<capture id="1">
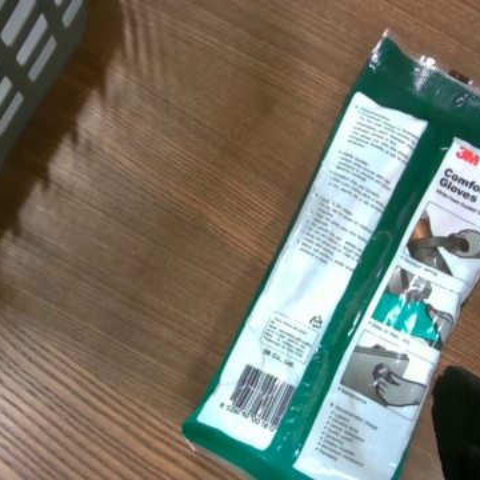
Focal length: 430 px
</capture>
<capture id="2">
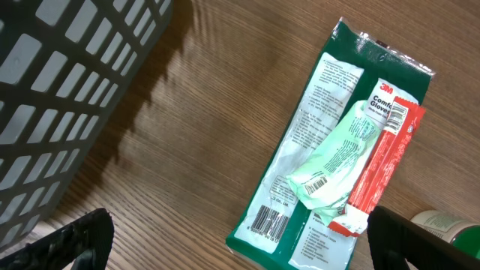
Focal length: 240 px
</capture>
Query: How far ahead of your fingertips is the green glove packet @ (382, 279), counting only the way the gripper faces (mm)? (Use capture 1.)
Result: 170
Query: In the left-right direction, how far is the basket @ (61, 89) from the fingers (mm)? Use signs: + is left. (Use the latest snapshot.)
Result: +132
